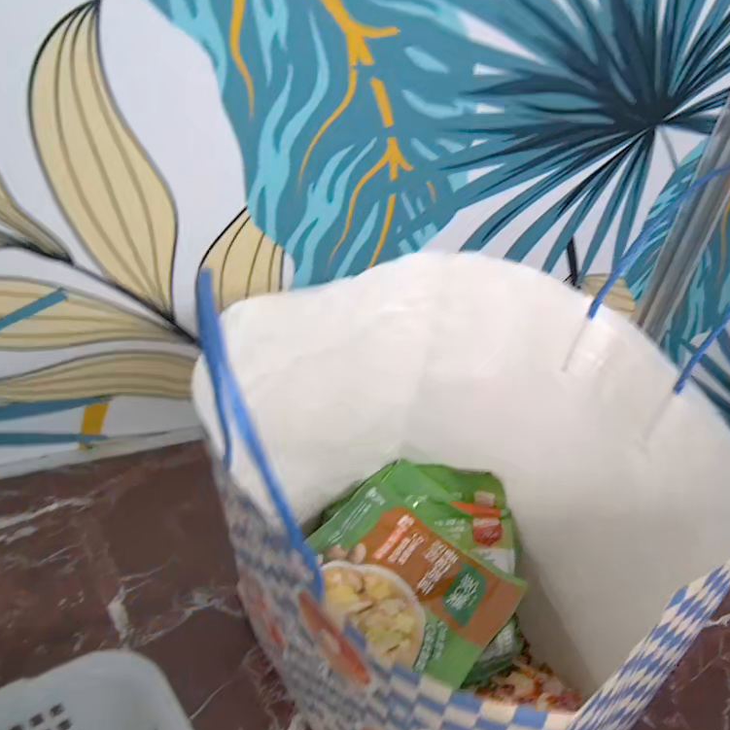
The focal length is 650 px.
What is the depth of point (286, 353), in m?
0.39
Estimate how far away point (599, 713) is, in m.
0.28
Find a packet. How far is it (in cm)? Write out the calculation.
Position in the image: (413, 586)
Edge pixels: (339, 503), (501, 632)
Size in the image = √((501 - 339)² + (632 - 503)²) = 207 px
Real size ≈ 15.8 cm
Distance from the camera = focal length × real size / size in the image = 650 × 15.8 / 207 = 49.6 cm
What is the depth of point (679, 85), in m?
0.68
